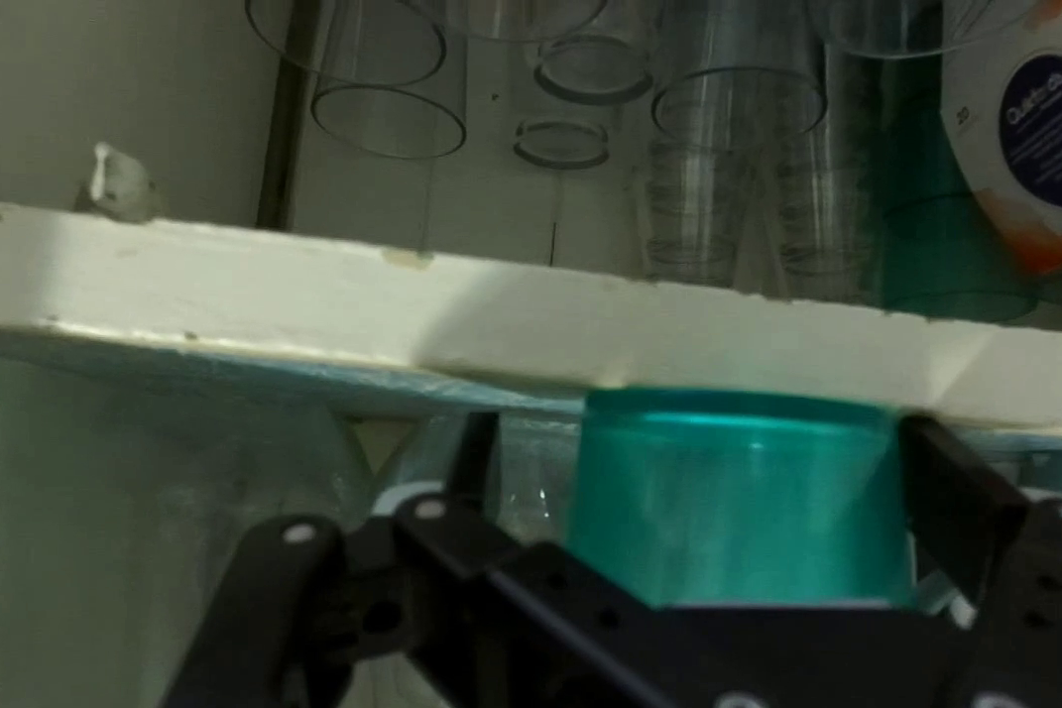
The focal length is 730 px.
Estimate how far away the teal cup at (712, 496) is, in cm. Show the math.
True span ≈ 6.8 cm
Endpoints: (572, 496), (902, 496)
Span in pixels = 902 - 572 = 330 px
Distance = focal length · true span / span in pixels = 730 · 6.8 / 330 = 15.0 cm
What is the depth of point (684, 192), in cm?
43.4
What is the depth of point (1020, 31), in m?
0.297
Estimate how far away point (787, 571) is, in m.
0.139
